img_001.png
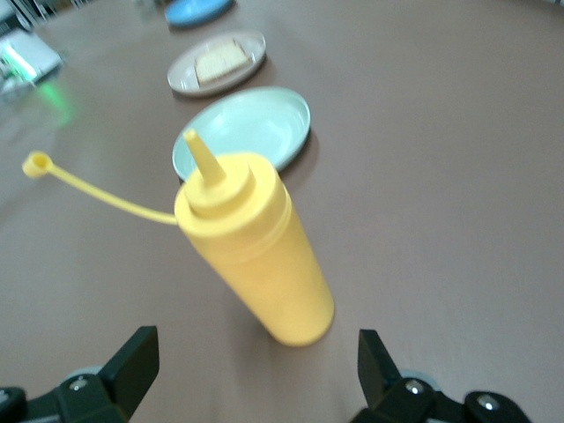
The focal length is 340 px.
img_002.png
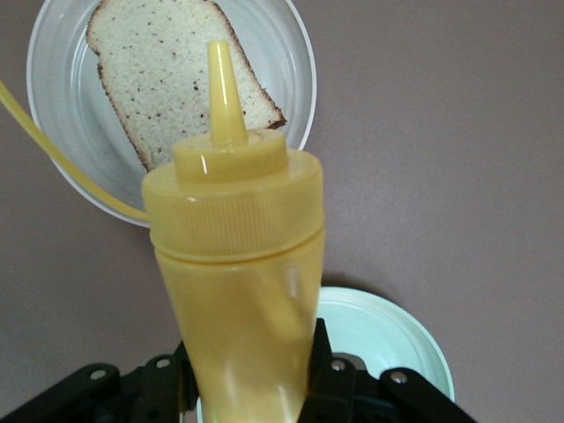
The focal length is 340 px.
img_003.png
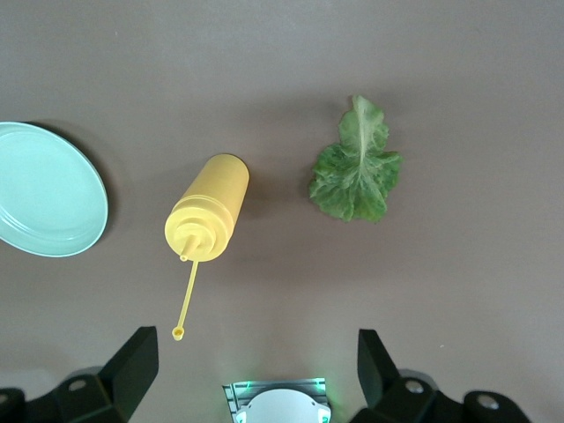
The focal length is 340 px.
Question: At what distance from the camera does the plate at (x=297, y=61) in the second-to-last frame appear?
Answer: Roughly 241 millimetres.

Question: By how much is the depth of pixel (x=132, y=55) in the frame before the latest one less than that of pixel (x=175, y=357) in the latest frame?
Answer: 390 millimetres.

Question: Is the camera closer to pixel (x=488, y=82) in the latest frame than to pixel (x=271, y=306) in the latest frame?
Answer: Yes.

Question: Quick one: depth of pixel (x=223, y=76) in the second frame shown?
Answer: Roughly 100 millimetres.

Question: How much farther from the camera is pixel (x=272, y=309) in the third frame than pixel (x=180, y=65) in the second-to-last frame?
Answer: 333 millimetres.

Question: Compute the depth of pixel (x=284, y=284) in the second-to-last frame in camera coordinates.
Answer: Roughly 104 millimetres.

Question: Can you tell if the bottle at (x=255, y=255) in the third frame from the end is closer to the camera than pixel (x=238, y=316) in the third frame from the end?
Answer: Yes.

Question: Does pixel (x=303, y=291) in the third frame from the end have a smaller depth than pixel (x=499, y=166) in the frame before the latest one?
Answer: Yes.

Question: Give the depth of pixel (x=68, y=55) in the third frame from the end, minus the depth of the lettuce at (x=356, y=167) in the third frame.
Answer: 588 millimetres.

